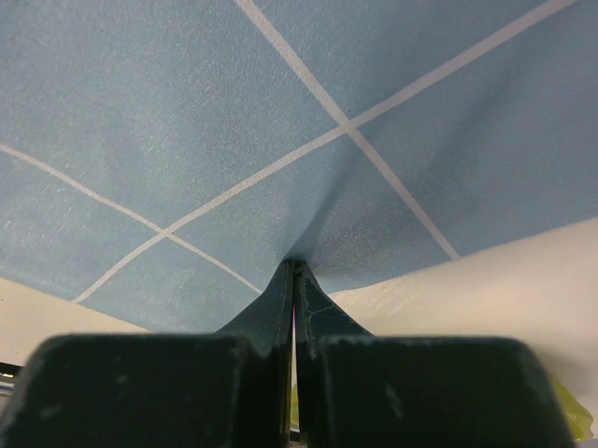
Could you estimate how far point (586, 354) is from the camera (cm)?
18.1 centimetres
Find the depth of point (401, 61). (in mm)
77 millimetres
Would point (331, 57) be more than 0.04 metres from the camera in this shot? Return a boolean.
True
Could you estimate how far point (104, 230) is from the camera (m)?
0.130 metres
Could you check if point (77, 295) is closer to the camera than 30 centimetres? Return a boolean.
True
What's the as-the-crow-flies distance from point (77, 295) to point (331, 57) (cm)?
15.8 centimetres
